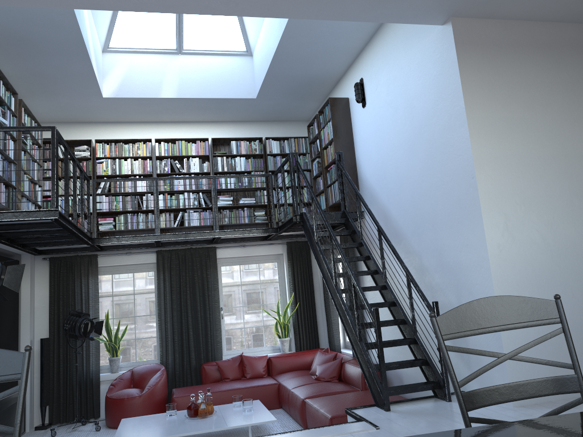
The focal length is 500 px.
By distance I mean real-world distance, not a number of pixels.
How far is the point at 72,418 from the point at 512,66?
721 centimetres

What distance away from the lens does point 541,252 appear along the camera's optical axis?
4234 millimetres

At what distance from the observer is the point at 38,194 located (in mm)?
6857

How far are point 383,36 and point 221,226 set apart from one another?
394 cm

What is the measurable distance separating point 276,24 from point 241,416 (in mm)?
4615

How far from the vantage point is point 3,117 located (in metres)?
5.51

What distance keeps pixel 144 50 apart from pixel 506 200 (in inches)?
219

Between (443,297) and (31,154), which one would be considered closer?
(443,297)

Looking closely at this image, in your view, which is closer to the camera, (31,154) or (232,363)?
(31,154)

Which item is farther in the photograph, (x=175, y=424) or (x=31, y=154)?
(x=31, y=154)

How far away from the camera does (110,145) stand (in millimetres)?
7942

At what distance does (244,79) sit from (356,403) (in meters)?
4.93

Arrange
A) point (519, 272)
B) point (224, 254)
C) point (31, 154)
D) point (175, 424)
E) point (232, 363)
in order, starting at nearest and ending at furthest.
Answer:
point (519, 272) < point (175, 424) < point (31, 154) < point (232, 363) < point (224, 254)

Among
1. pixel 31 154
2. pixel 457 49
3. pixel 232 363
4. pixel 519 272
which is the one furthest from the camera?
pixel 232 363

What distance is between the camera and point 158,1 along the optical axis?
12.8 ft

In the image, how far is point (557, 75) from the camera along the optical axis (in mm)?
4654

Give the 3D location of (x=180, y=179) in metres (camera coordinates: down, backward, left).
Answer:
(-0.27, -7.39, 1.62)

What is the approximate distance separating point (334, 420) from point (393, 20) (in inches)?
148

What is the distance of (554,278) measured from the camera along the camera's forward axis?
4.21 metres

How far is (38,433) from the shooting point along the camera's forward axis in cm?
675

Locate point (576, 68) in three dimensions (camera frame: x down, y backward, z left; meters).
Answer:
(-1.21, -4.72, -2.67)

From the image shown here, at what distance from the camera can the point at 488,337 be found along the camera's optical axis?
4160 millimetres

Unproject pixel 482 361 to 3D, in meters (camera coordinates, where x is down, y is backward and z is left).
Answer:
(1.38, -4.26, -1.61)
